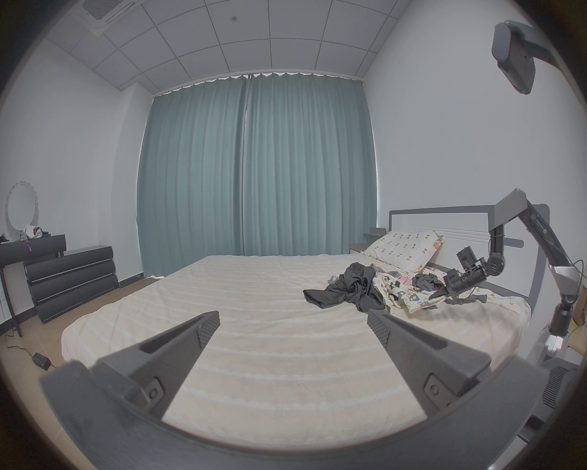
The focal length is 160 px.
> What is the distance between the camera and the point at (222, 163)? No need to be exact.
1.72 meters
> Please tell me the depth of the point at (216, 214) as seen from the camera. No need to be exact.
1.77 meters
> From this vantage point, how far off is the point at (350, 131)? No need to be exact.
1.76 meters
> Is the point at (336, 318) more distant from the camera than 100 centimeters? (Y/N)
N
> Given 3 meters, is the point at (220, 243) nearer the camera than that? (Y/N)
Y
